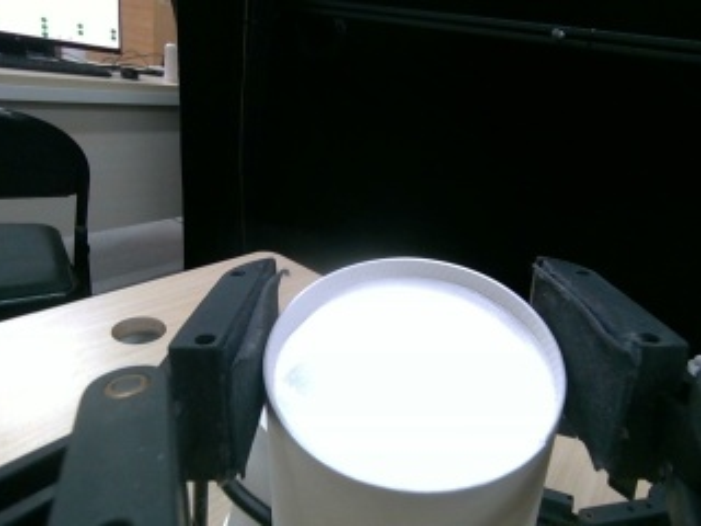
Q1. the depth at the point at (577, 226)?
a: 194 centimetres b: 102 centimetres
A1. b

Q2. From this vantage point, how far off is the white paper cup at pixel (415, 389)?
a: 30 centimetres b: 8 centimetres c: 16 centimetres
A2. b

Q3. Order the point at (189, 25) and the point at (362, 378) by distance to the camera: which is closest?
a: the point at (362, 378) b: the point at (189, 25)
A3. a

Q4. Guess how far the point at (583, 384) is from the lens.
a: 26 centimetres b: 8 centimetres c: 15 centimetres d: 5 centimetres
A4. b

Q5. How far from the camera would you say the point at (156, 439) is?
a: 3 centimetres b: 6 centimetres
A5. b

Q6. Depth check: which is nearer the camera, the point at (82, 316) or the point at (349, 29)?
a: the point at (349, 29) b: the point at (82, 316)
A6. b

